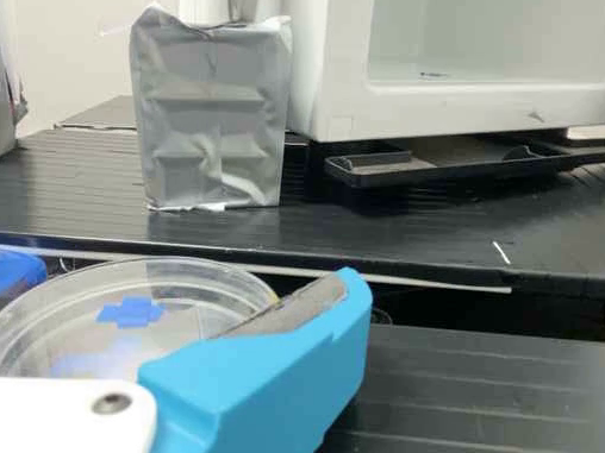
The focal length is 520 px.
Query: Order the spot at (79,171) and the spot at (573,409) by distance to the camera: which is closest?
Result: spot at (573,409)
Query: Depth to the raised black shelf near (370,234), please. (Unit: inches) Leave out the unit.
Result: 11.9
